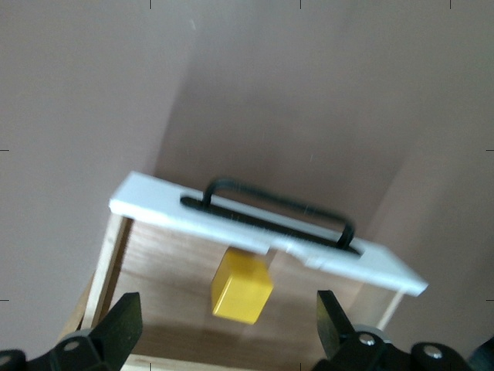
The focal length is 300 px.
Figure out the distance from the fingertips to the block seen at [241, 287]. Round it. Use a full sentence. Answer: The separation between the fingertips and the block seen at [241, 287] measures 14 cm.
